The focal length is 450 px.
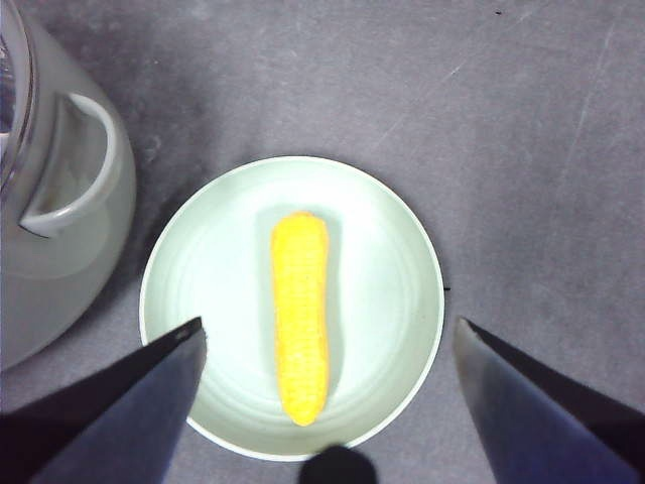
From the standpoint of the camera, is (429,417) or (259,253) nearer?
(429,417)

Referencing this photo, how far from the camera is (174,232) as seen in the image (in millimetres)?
318

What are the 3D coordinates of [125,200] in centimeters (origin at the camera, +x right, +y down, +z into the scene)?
(-13.5, -2.7, 30.0)

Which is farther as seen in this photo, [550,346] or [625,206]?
[625,206]

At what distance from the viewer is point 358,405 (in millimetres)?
301

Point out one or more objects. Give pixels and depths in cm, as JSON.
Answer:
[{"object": "smooth pale-green plate", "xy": [393, 253], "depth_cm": 32.9}, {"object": "corn", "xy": [300, 316], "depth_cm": 28.6}]

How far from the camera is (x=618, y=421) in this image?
77mm

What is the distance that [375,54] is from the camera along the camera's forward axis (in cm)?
38.5

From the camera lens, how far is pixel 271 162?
12.98 inches

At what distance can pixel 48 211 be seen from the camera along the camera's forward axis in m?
0.22

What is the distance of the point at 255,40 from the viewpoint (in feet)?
1.28

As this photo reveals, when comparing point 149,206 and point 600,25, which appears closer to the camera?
point 149,206

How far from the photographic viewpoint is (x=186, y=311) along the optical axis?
320 mm

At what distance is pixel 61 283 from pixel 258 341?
0.13 m

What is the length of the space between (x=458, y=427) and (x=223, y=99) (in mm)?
305

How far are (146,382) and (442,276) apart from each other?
26.7 cm

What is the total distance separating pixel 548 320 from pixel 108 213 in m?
0.30

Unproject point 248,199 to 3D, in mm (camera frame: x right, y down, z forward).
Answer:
(-61, -31, 336)
